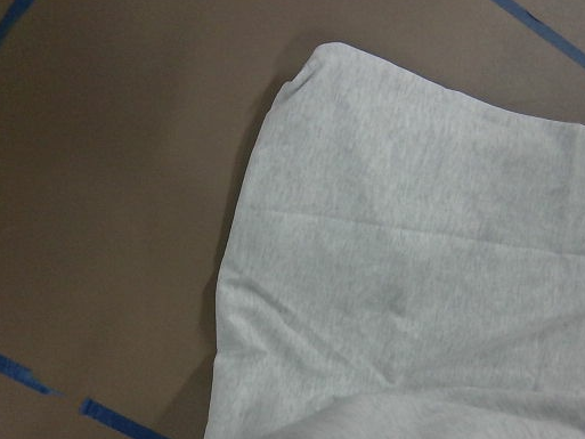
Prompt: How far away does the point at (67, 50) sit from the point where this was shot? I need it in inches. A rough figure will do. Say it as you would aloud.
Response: thirteen inches

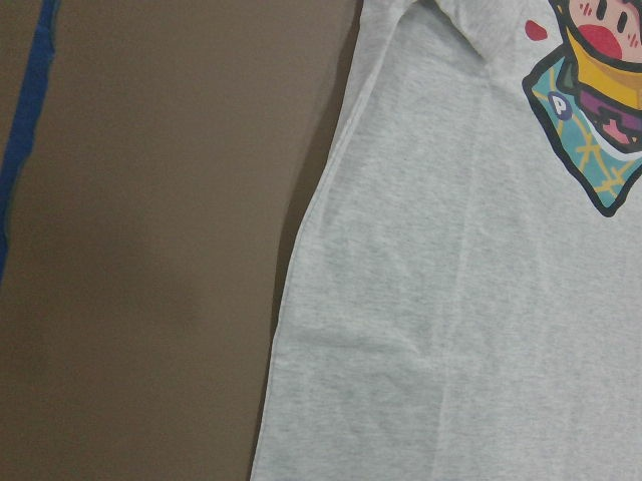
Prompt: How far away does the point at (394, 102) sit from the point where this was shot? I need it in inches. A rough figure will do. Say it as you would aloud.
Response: eleven inches

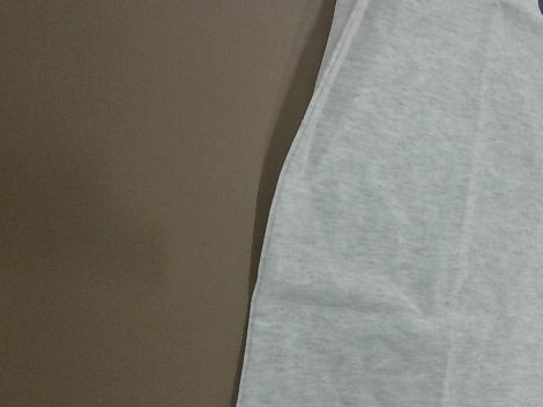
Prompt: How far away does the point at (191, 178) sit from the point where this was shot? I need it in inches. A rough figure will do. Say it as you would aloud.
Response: ten inches

